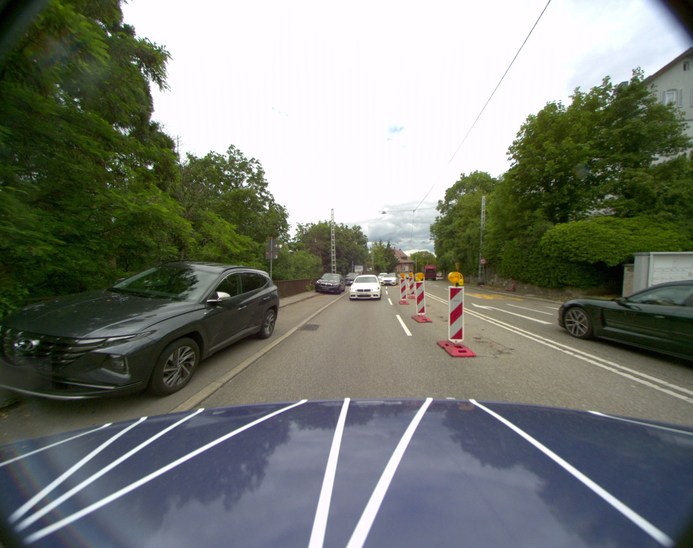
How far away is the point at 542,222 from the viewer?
51.4ft

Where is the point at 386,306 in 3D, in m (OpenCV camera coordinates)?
(1.89, 1.47, 12.06)

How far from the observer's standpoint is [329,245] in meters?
33.8

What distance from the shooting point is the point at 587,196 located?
14.5m

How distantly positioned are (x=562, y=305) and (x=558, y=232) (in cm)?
397

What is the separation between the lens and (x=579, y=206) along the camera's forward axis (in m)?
14.4

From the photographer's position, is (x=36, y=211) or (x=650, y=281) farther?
(x=650, y=281)

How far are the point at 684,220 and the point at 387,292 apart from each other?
1596cm

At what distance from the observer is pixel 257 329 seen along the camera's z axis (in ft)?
17.0

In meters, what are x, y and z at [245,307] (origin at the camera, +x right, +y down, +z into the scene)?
(-1.97, 0.59, 4.70)

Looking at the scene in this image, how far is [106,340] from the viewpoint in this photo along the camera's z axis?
2.51m

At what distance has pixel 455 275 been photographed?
40104 millimetres

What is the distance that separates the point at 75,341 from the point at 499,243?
25.1 metres

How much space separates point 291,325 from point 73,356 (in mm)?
5628

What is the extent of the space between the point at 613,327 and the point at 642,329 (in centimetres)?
70

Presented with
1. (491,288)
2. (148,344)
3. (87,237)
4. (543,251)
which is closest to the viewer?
(148,344)

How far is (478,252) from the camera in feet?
87.7

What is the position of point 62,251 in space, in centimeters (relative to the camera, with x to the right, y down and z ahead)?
(-465, -41, 396)

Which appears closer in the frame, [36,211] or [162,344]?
[162,344]

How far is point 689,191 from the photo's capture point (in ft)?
38.4

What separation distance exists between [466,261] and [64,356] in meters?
34.2

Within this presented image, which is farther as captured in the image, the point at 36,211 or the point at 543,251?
the point at 543,251

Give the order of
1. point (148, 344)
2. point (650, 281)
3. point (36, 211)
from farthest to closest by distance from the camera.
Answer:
1. point (650, 281)
2. point (36, 211)
3. point (148, 344)
